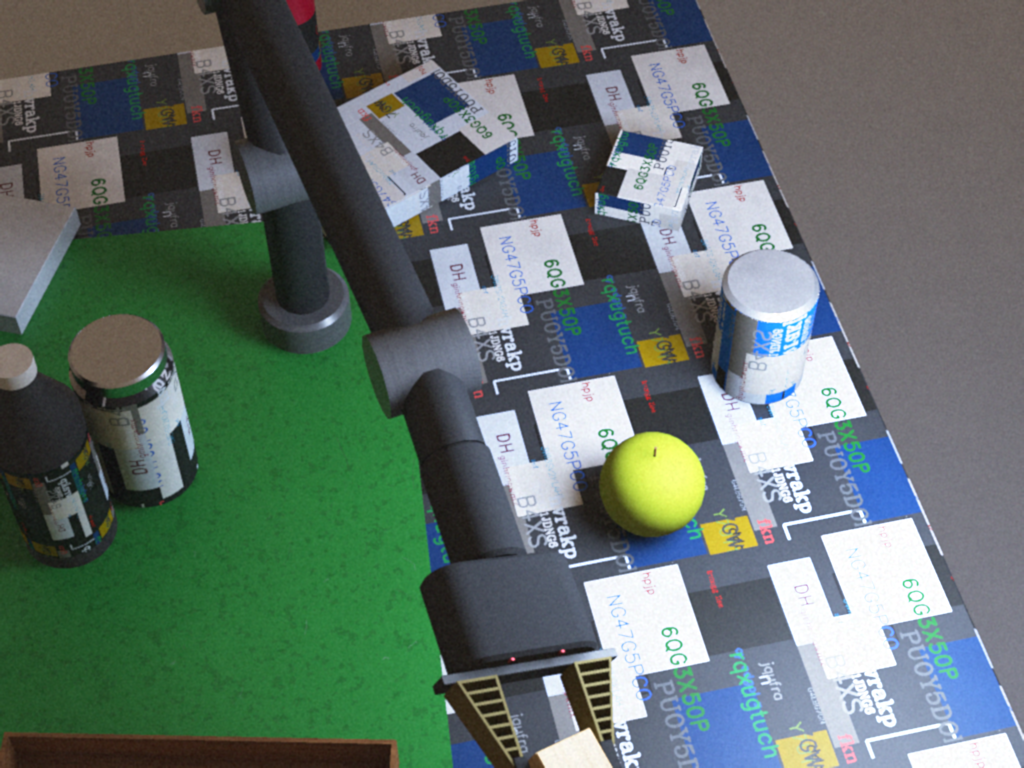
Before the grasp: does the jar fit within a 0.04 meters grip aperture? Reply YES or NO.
NO
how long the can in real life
0.13 meters
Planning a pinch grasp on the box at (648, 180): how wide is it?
0.08 meters
